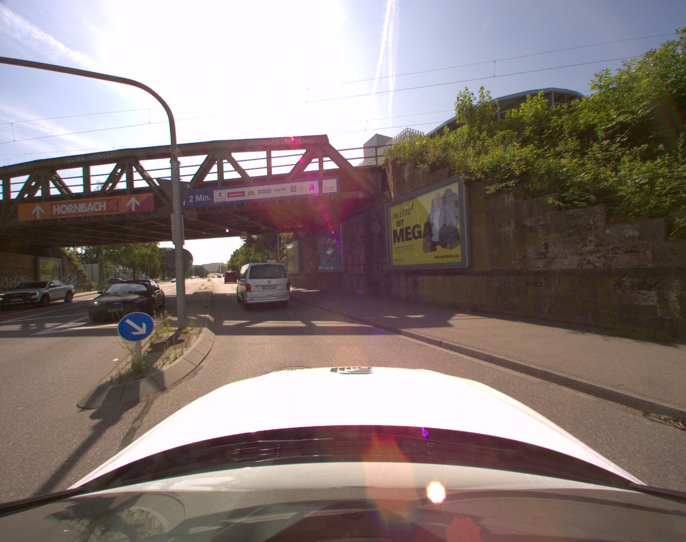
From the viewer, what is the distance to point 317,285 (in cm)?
1920

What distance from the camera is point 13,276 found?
2143 centimetres

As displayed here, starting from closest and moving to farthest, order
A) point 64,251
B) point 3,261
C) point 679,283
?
1. point 679,283
2. point 3,261
3. point 64,251

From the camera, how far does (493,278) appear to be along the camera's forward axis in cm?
721

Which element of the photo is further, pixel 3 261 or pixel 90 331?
pixel 3 261

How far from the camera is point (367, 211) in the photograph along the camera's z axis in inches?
510

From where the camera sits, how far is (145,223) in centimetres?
1923

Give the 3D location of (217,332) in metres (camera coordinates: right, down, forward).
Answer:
(-3.39, 1.61, 6.66)

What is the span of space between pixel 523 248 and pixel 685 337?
3.03 m

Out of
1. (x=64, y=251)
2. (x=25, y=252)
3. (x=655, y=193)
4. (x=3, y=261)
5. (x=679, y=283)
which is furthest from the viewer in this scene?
(x=64, y=251)

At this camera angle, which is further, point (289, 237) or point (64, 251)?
point (64, 251)

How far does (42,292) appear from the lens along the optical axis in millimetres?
17021

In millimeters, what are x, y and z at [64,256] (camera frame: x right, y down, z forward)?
(-31994, -1494, 28983)

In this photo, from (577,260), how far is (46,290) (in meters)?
28.2

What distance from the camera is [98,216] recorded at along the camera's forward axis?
50.2ft

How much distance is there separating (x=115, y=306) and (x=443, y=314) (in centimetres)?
1094

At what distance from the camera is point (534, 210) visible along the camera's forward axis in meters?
6.31

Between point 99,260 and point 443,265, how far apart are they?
6318cm

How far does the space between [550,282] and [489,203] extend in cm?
261

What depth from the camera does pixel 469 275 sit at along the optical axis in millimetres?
7813

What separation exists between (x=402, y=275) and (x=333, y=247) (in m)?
6.37

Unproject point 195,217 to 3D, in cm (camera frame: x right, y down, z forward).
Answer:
(-966, -325, 1632)

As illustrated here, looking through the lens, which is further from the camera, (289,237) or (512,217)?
(289,237)
